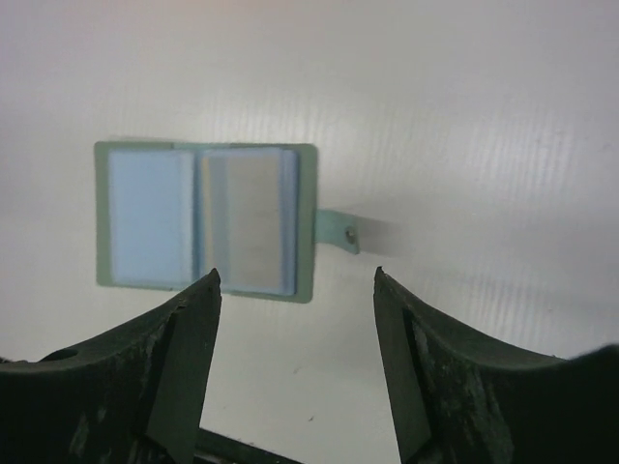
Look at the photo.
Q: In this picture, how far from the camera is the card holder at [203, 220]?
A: Approx. 0.256 metres.
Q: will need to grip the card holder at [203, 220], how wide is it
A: Approx. 0.100 metres.
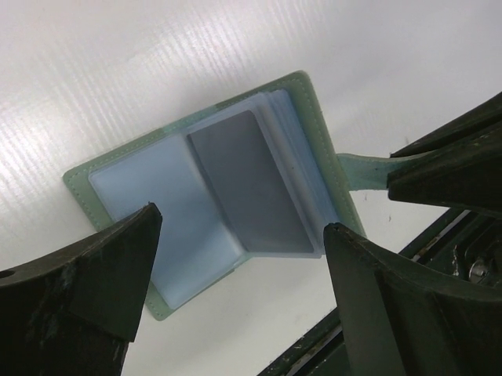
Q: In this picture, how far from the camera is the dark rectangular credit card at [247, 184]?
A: Approx. 0.174 metres.
